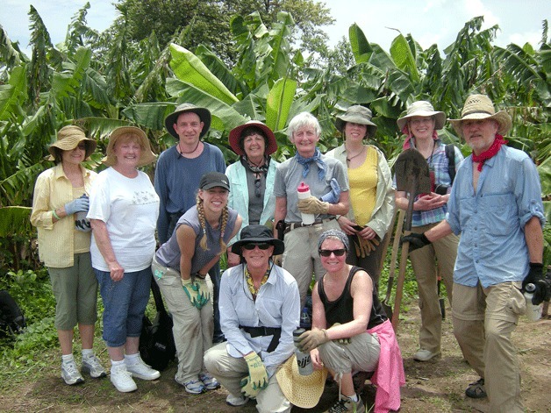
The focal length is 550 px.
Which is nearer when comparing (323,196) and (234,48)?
(323,196)

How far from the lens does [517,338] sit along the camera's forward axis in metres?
5.27

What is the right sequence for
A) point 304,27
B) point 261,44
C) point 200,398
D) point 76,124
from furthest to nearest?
point 304,27, point 261,44, point 76,124, point 200,398

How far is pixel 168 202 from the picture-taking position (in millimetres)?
4648

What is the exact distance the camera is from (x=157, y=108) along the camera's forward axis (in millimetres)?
7891

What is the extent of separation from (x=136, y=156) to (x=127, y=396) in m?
1.86

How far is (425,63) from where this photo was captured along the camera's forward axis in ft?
33.0

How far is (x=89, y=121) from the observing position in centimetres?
744

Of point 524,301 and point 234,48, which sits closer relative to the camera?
point 524,301

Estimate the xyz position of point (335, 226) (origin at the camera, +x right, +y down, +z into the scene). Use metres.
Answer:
(0.48, 0.16, 4.39)

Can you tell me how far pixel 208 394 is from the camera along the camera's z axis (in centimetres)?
423

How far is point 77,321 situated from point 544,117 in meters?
6.76

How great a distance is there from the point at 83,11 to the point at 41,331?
20.9 ft

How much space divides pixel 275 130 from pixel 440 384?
463cm

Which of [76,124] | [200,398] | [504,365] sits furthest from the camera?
[76,124]

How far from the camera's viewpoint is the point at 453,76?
7754 millimetres

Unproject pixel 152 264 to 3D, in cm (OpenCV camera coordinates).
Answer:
(-97, 45, 432)

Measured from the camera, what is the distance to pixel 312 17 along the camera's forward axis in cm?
2900

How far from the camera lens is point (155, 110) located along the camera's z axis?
26.0 ft

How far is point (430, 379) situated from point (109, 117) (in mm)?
6218

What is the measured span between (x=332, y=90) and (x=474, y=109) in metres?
4.71

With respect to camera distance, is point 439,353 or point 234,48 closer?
point 439,353

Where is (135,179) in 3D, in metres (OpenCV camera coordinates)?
(-1.10, -0.21, 4.33)
